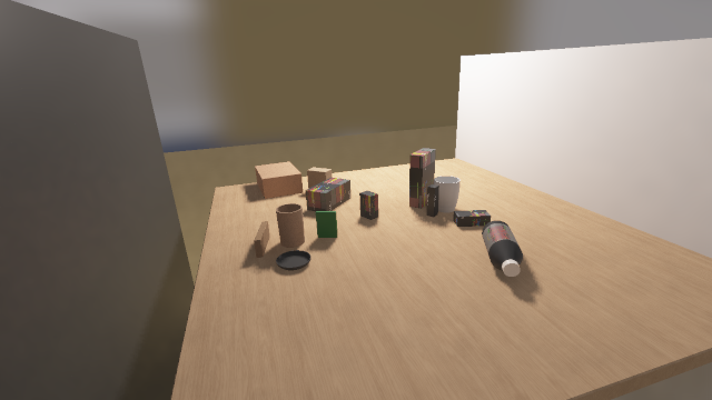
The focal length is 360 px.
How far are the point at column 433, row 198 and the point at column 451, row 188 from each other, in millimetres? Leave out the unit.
58
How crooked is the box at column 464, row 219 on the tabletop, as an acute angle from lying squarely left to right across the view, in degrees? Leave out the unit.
0
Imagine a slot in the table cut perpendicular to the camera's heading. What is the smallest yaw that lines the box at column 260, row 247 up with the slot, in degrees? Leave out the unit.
86
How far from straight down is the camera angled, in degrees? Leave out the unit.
70
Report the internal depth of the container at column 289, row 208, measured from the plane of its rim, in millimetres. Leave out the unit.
87
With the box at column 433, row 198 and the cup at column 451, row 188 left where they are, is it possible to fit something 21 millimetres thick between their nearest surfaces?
no
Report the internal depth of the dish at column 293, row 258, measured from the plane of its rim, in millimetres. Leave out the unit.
10
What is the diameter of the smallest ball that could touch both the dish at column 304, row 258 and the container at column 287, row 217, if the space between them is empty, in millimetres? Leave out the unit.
37
